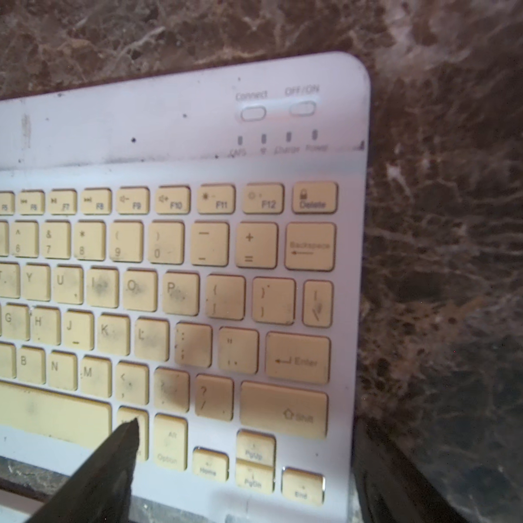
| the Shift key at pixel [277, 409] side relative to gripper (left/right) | right |
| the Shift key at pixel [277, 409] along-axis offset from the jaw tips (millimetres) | 6 |
